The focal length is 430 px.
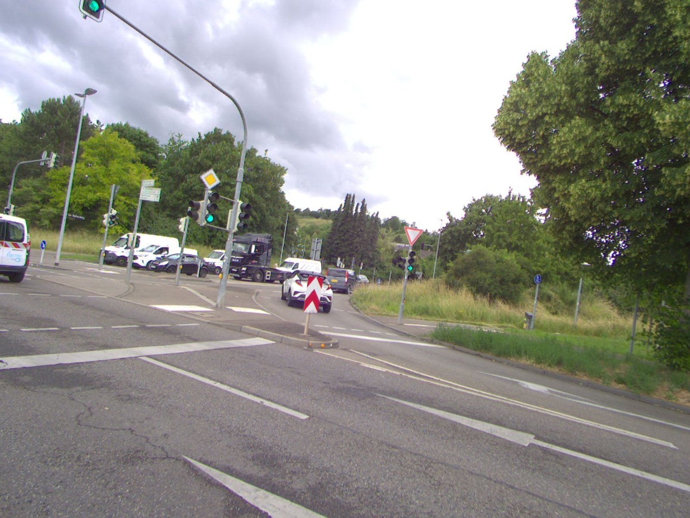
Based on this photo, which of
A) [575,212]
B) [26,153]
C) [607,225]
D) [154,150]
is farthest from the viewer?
[154,150]

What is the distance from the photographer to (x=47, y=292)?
36.4 feet

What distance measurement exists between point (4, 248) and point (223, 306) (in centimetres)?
564

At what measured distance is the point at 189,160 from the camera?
190 ft

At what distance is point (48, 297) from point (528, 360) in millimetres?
12169

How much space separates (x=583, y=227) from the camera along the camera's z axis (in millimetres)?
11461

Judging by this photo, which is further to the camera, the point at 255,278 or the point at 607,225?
the point at 255,278

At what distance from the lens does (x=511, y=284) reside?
26001 millimetres

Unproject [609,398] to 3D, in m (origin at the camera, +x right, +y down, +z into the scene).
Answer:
(5.29, 2.69, 8.52)

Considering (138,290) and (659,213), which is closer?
(659,213)

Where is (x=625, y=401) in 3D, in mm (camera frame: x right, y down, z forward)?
(5644, 2758, 8579)

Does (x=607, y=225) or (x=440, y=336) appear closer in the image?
(x=607, y=225)

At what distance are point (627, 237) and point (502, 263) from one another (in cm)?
1445

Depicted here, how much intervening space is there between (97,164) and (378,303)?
40027 millimetres

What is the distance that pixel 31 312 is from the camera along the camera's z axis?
26.2 feet

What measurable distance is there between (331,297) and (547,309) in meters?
17.4

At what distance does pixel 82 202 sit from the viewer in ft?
146

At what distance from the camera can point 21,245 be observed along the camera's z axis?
36.6 ft

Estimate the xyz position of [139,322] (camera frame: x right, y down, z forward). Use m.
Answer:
(-4.13, 1.23, 8.49)

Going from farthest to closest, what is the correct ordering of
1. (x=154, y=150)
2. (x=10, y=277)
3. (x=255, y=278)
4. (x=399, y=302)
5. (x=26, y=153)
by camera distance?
(x=154, y=150) > (x=26, y=153) > (x=255, y=278) > (x=399, y=302) > (x=10, y=277)

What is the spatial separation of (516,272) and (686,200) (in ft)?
57.1

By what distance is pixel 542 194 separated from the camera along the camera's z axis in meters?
13.6

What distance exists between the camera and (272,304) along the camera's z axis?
1665 cm
